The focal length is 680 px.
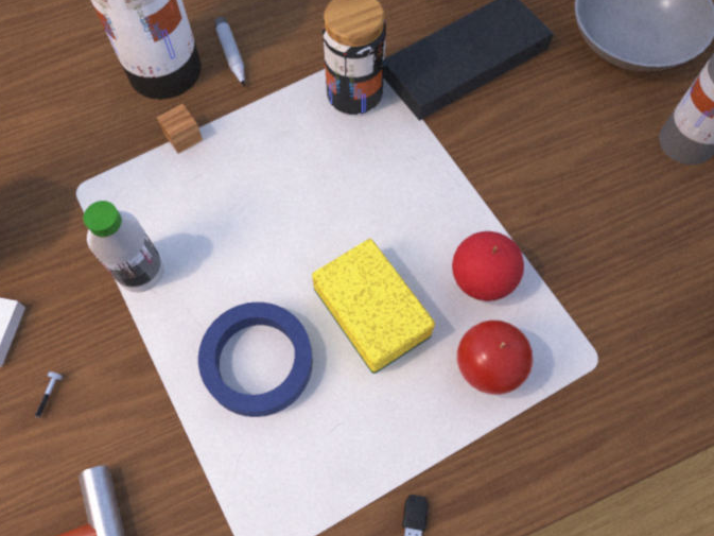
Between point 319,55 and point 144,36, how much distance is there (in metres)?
0.212

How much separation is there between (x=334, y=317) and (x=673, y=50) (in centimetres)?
50.9

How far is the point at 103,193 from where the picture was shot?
0.743m

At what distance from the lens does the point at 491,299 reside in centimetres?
66.2

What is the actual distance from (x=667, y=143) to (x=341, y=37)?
373 mm

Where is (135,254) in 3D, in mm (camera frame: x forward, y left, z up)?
(631, 207, 13)

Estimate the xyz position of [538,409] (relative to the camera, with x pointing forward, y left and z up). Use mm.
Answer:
(649, -171, -133)

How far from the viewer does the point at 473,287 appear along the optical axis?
2.133 feet

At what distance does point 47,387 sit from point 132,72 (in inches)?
14.02

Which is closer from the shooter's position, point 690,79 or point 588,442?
point 588,442

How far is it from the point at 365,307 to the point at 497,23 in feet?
1.272

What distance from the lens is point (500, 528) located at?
0.607 metres

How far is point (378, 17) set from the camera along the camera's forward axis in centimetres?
67.6

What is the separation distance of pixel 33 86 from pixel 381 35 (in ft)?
1.400

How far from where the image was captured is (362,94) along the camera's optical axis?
0.745m

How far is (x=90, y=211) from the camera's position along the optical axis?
0.596m

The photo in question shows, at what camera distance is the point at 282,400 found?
62.7 cm

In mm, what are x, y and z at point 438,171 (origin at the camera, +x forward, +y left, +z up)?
(753, -89, 106)

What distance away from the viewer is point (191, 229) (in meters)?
0.724
